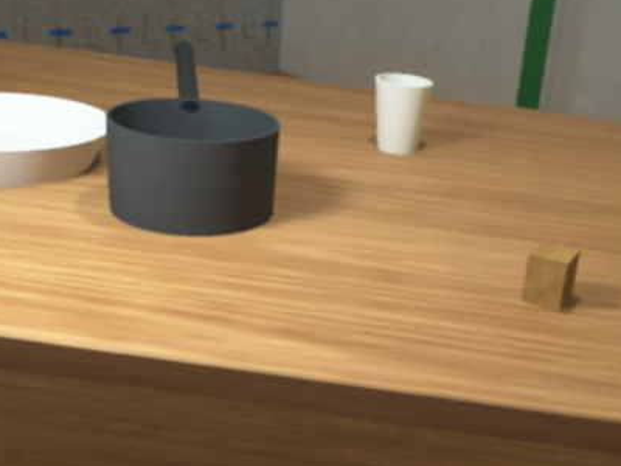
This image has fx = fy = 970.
<question>Which object, the cup at (401,111) or the block at (550,275), has more distance to the camera?</question>
<answer>The cup.</answer>
<question>Give me the depth of the surface at (193,98).</question>
<answer>Approx. 107.8 cm.</answer>
<question>Give an estimate of the distance between the cup at (401,111) and the block at (550,275).</question>
<answer>Approx. 47.0 cm.</answer>
<question>Camera distance of the surface at (393,109)?</question>
<answer>Approx. 126.5 cm.</answer>
<question>How much distance separates the camera from the surface at (138,106)?</question>
<answer>Approx. 105.2 cm.</answer>
<question>Please give distance of the surface at (300,445) from the surface at (393,109).</question>
<answer>Approx. 88.7 cm.</answer>
